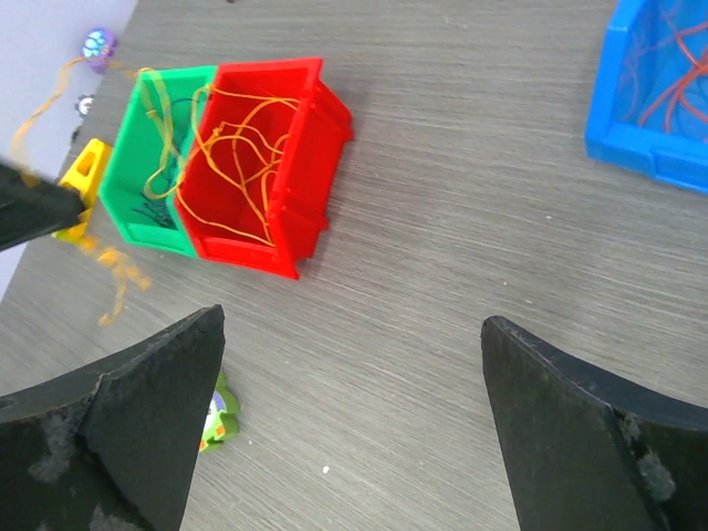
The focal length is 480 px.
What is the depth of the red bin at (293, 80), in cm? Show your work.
Real size ≈ 18.6 cm
Opposite edges: (237, 265), (293, 60)
Apparent size = √((293 − 237)² + (265 − 60)²) = 213 px
Depth = focal length × real size / apparent size = 480 × 18.6 / 213 = 41.9 cm
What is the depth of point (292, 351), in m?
0.427
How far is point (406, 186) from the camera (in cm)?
41.4
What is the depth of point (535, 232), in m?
0.352
